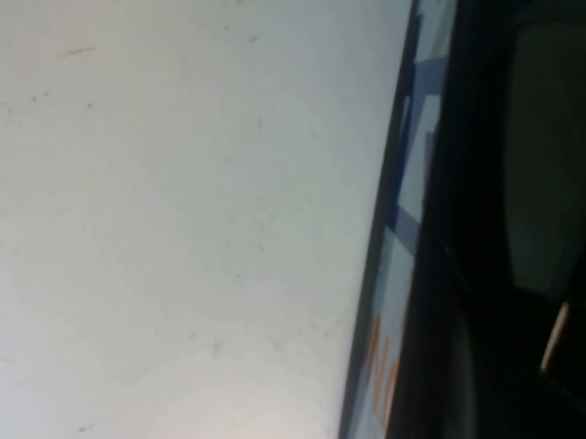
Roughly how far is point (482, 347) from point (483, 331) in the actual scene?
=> about 7 mm
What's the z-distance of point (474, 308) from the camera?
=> about 107 mm
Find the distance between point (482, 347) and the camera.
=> about 92 mm
